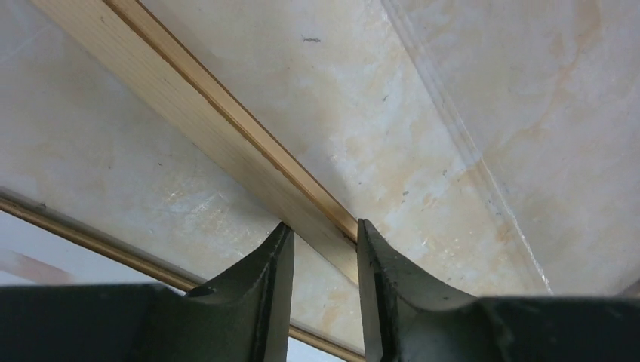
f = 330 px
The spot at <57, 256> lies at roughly 13.6 centimetres from the camera.
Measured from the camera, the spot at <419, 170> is 15.9 centimetres away.
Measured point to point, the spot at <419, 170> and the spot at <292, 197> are 6.3 centimetres apart.
